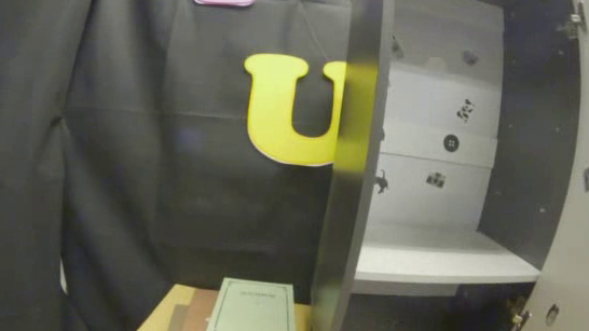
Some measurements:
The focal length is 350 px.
Measured from the camera, the open cabinet located at (436,137) is 69.3 cm away.
From the look of it, the spot at (144,128) is 83.5 cm from the camera.
The spot at (126,175) sits 82.8 cm from the camera.
The camera's distance to the spot at (160,181) comes out to 85.4 cm.
The direct distance between the spot at (144,128) and the open cabinet located at (436,137) works out to 71.2 cm.
The camera's distance to the spot at (196,235) comes out to 86.0 cm.
